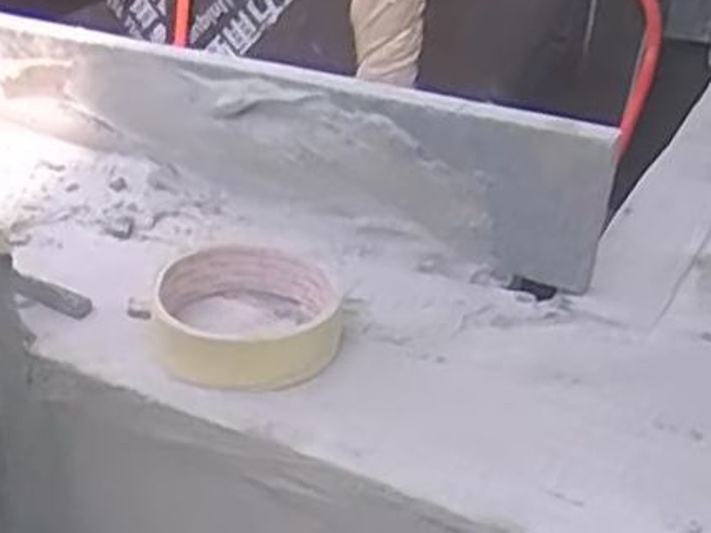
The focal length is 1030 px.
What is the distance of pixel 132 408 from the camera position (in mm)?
419

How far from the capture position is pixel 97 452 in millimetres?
441

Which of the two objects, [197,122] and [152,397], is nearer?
[152,397]

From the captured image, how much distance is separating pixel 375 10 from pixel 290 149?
113.8 centimetres

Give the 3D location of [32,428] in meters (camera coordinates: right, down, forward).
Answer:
(-0.146, 0.073, 0.450)

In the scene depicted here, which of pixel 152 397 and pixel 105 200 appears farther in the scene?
pixel 105 200

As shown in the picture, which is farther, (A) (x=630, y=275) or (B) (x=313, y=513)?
(A) (x=630, y=275)

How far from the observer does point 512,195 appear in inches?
19.32

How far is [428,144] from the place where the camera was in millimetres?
503

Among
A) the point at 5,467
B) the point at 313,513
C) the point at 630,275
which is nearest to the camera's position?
the point at 313,513

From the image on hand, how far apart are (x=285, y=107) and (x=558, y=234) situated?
150 millimetres

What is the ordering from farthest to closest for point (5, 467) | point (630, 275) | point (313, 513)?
point (630, 275) → point (5, 467) → point (313, 513)

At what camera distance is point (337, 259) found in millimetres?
548

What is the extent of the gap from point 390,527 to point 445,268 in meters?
0.169

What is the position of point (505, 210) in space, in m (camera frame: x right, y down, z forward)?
(0.069, -0.026, 0.495)

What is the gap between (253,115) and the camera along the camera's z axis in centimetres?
53.9

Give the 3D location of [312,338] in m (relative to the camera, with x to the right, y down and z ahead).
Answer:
(-0.019, 0.031, 0.433)

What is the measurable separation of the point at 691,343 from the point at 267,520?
206 mm

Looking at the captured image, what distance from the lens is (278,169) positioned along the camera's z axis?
21.47 inches

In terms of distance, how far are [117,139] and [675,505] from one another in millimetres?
363

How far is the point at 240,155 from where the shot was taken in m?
0.550

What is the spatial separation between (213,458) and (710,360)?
0.221 meters

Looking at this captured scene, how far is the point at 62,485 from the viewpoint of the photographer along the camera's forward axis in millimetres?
459
